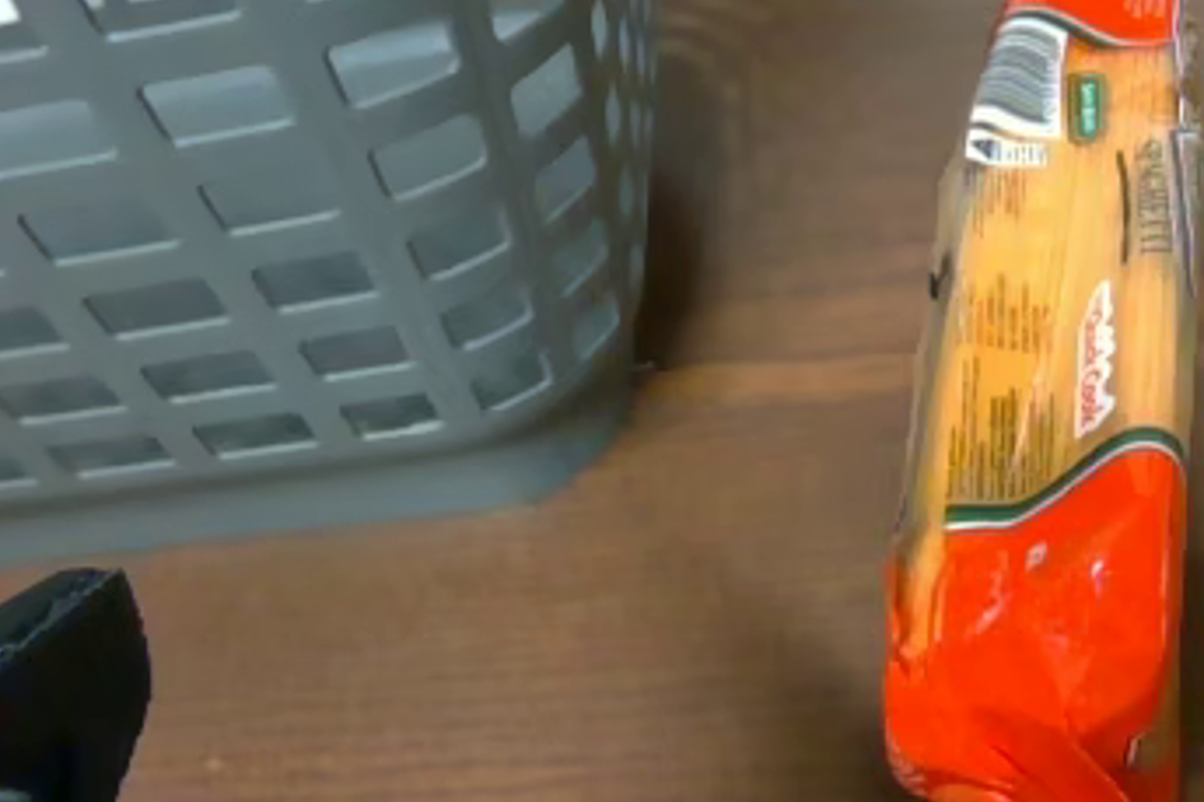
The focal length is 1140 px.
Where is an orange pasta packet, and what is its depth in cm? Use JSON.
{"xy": [1044, 520], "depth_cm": 21.5}
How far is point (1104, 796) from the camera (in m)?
0.165
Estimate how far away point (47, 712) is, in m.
0.083
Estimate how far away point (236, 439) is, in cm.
26.8
